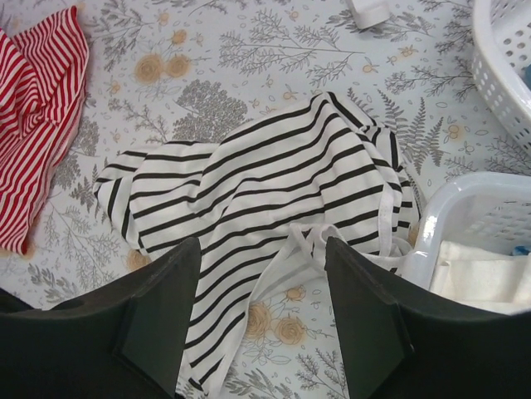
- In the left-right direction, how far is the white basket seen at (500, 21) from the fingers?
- Right 220 mm.
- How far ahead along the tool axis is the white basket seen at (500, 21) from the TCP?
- ~244 mm.
